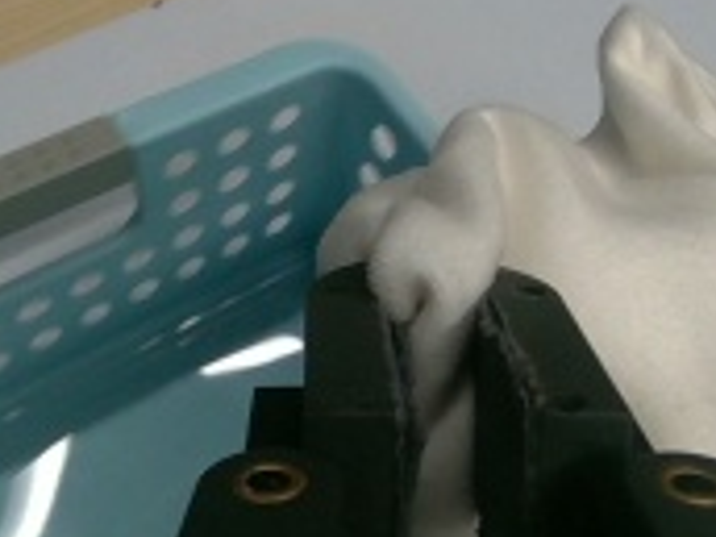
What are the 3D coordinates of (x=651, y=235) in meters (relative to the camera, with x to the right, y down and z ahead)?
(0.040, -0.005, 0.125)

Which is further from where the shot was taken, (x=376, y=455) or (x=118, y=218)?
(x=118, y=218)

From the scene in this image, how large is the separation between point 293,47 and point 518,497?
0.17m

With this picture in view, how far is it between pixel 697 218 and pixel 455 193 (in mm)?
45

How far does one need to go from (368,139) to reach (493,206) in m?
0.13

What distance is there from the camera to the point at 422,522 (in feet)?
0.31

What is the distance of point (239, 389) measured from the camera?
269mm

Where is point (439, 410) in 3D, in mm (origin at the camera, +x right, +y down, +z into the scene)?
(9, 15, 98)

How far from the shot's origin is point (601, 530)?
0.242 feet

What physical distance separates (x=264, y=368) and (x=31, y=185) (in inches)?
3.98

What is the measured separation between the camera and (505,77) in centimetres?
34.6

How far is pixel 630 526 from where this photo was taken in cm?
6.9

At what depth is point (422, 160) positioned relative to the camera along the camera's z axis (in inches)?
8.69

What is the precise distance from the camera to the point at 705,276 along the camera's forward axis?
4.90 inches

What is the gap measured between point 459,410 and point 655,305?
3.5 centimetres

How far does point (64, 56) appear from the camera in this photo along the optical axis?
0.32 metres

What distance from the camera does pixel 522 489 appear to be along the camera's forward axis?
3.09 inches

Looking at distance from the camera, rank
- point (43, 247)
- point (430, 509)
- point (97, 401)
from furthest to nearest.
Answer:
point (97, 401) → point (43, 247) → point (430, 509)

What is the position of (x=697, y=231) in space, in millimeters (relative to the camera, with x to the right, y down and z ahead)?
(48, -5, 130)

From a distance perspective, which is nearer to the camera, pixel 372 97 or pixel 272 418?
pixel 272 418

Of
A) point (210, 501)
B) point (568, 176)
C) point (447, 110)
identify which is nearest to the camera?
point (210, 501)

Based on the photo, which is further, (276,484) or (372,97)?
(372,97)

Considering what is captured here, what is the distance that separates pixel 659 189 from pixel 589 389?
0.07 metres
